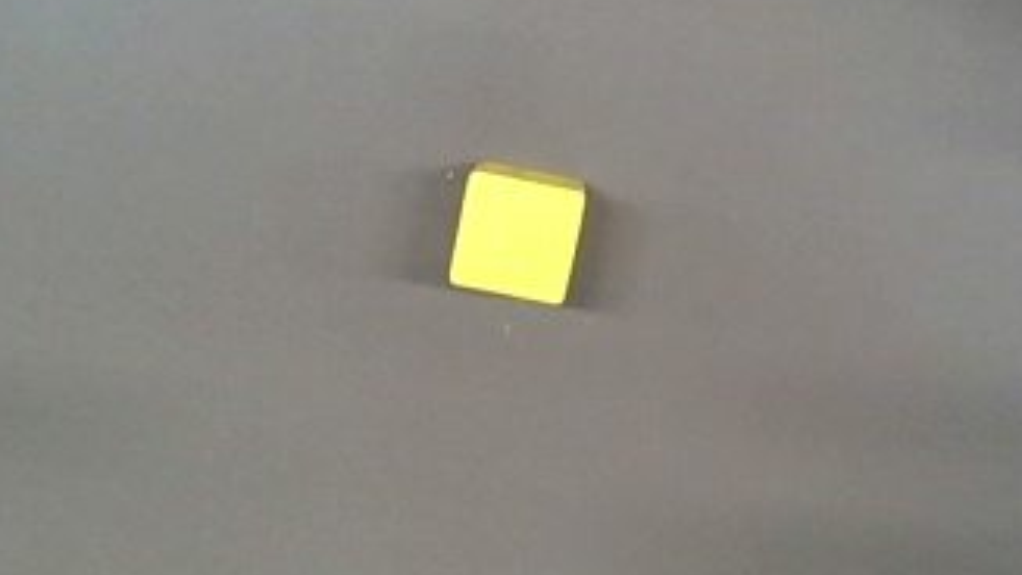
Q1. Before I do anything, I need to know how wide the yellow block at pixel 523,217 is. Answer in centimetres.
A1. 4.8 centimetres

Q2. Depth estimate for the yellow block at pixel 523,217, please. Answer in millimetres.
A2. 507 millimetres

